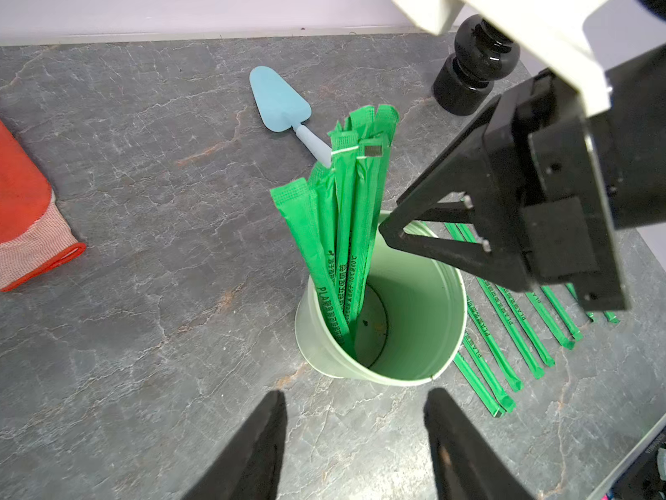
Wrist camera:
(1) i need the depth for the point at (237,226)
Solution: It's about 0.335 meters away.
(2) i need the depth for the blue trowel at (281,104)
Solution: It's about 0.400 meters away.
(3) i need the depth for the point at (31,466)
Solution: It's about 0.239 meters away.
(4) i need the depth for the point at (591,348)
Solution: It's about 0.371 meters away.
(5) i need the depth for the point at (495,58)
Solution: It's about 0.399 meters away.
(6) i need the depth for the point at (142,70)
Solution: It's about 0.384 meters away.
